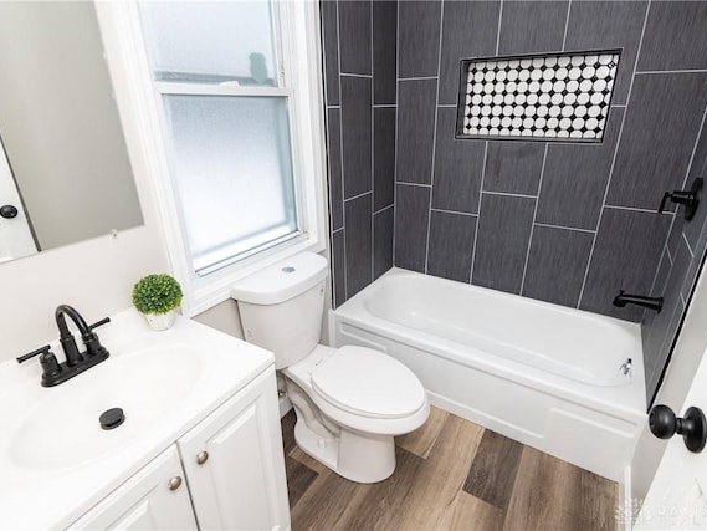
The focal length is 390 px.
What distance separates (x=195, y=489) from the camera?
93 cm

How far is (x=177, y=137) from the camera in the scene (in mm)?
1283

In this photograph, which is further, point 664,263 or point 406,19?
point 406,19

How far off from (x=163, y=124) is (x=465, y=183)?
61.3 inches

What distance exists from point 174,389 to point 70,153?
2.19 ft

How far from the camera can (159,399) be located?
40.9 inches

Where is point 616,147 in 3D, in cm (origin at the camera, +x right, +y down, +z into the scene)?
(117, -53, 173)

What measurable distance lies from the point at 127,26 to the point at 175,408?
964 millimetres

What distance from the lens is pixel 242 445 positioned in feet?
3.45

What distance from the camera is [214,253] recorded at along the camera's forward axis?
1508mm

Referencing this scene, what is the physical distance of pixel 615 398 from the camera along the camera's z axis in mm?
1530

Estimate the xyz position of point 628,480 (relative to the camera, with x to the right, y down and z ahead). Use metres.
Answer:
(1.07, 0.84, 1.51)

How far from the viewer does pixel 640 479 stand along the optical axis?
136 cm

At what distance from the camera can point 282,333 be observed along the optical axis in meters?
1.52

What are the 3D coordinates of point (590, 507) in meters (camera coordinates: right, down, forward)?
(0.92, 0.94, 1.50)

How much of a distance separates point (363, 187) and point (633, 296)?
131 centimetres

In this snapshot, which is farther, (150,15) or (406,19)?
(406,19)

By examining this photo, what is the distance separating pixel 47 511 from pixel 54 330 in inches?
20.3

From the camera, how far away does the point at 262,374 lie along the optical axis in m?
1.06

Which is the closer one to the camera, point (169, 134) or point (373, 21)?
point (169, 134)

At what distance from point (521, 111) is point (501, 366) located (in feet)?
4.10

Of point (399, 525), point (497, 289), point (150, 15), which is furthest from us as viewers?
point (497, 289)

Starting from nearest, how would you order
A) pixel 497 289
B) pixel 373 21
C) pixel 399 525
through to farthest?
pixel 399 525, pixel 373 21, pixel 497 289
